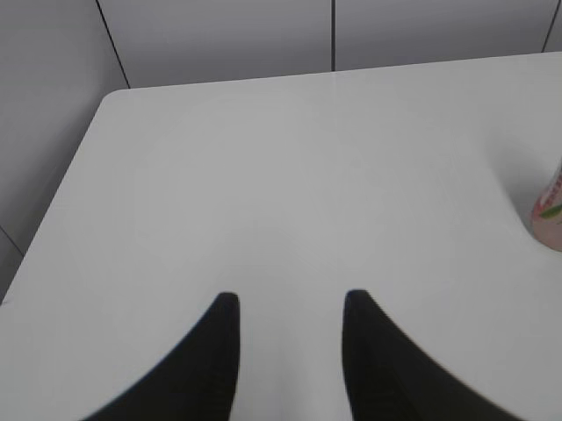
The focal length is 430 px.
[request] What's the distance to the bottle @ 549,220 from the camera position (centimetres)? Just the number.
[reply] 43.3
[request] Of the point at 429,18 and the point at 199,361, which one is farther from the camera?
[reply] point at 429,18
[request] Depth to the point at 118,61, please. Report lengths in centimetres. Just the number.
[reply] 81.8
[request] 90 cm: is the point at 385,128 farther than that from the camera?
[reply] Nope
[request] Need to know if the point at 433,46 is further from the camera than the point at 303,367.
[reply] Yep
